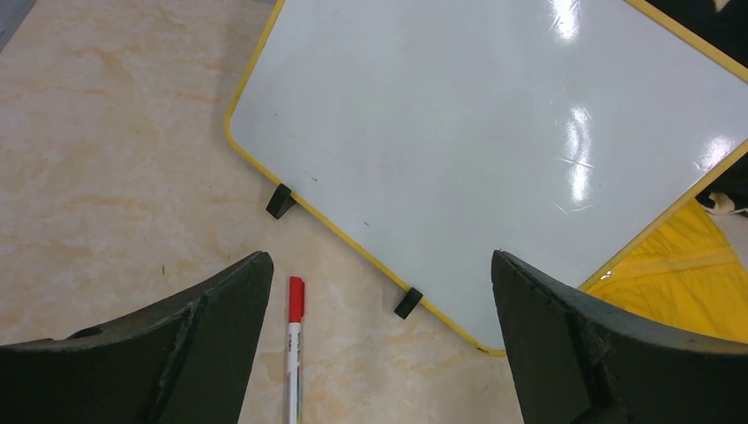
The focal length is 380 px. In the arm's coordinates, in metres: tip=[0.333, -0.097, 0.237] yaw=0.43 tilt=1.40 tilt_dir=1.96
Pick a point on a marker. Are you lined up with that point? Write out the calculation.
Marker: at (297, 283)
Where the gripper would land, going straight down: (319, 356)
Offset right in the image ≈ -0.026 m
Offset up in the image ≈ 0.061 m
Image right, in the arm's axes = (cos(yaw), sin(yaw)) = (cos(0.43), sin(0.43)) = (0.909, 0.417)
Image up, in the arm's axes = (-sin(yaw), cos(yaw)) = (-0.417, 0.909)
Move = offset right × image right + offset up × image up = -0.026 × (0.909, 0.417) + 0.061 × (-0.417, 0.909) = (-0.049, 0.045) m
New position = tip + move = (0.333, -0.097) + (-0.049, 0.045) = (0.284, -0.052) m
Length of the move = √((-0.049)² + 0.045²) = 0.067 m
Lined up (within 0.02 m)? 0.067 ≥ 0.02, so no
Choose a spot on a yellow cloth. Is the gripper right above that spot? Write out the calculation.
Yellow cloth: at (676, 283)
Where the gripper would land, going straight down: (319, 356)
Offset right in the image ≈ 0.363 m
Offset up in the image ≈ 0.078 m
Image right, in the arm's axes = (cos(yaw), sin(yaw)) = (cos(0.43), sin(0.43)) = (0.909, 0.417)
Image up, in the arm's axes = (-sin(yaw), cos(yaw)) = (-0.417, 0.909)
Move = offset right × image right + offset up × image up = 0.363 × (0.909, 0.417) + 0.078 × (-0.417, 0.909) = (0.297, 0.222) m
New position = tip + move = (0.333, -0.097) + (0.297, 0.222) = (0.630, 0.125) m
Length of the move = √(0.297² + 0.222²) = 0.371 m
Lined up (within 0.02 m)? 0.371 ≥ 0.02, so no
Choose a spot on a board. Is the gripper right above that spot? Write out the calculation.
Board: at (474, 127)
Where the gripper would land, going straight down: (319, 356)
Offset right in the image ≈ 0.093 m
Offset up in the image ≈ 0.149 m
Image right, in the arm's axes = (cos(yaw), sin(yaw)) = (cos(0.43), sin(0.43)) = (0.909, 0.417)
Image up, in the arm's axes = (-sin(yaw), cos(yaw)) = (-0.417, 0.909)
Move = offset right × image right + offset up × image up = 0.093 × (0.909, 0.417) + 0.149 × (-0.417, 0.909) = (0.022, 0.174) m
New position = tip + move = (0.333, -0.097) + (0.022, 0.174) = (0.355, 0.077) m
Length of the move = √(0.022² + 0.174²) = 0.175 m
Lined up (within 0.02 m)? 0.175 ≥ 0.02, so no
